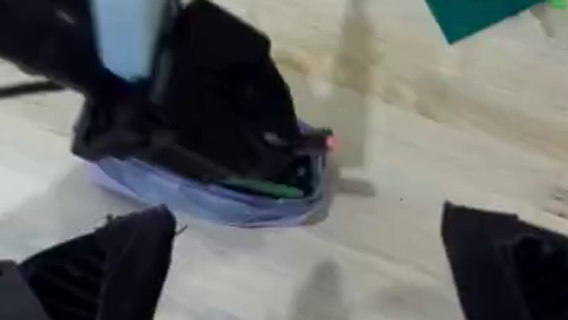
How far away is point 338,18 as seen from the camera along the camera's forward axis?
22.49 inches

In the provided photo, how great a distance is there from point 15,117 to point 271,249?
0.279 metres

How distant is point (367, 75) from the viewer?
55.7 cm

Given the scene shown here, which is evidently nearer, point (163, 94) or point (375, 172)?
point (163, 94)

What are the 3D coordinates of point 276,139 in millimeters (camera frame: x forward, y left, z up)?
(352, 4, 12)

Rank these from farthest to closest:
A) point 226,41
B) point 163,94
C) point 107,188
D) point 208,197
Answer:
point 107,188
point 208,197
point 226,41
point 163,94

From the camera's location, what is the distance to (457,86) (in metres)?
0.548

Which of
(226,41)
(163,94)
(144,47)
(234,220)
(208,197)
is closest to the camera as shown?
(144,47)

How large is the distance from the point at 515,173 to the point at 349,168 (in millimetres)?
150

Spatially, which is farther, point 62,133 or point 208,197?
point 62,133

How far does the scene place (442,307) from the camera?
51.0cm

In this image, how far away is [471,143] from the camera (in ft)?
1.761

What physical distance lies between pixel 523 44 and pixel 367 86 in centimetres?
15.3

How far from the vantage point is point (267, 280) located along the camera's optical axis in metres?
0.527

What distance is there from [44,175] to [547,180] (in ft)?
1.524

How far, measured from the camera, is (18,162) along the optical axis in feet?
1.862

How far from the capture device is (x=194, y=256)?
53.7 centimetres

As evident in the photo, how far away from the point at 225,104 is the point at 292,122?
57mm

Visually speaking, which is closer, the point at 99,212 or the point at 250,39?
the point at 250,39

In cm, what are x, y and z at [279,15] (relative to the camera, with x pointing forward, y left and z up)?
(57.6, 0.4, 14.0)

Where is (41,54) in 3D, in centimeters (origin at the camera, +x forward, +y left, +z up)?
(27.6, 11.1, 4.8)

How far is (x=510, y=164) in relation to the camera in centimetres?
53.0

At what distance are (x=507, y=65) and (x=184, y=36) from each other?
35.8 centimetres
